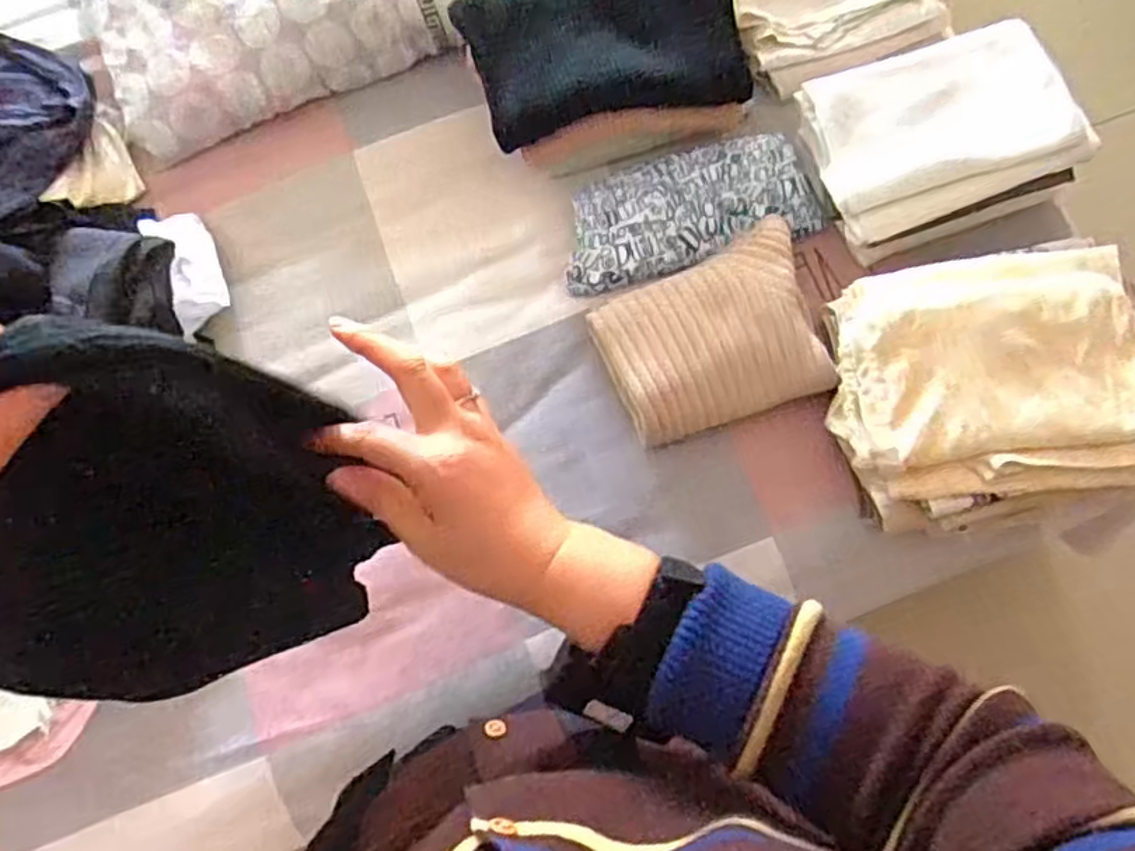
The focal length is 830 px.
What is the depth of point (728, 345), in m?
0.865
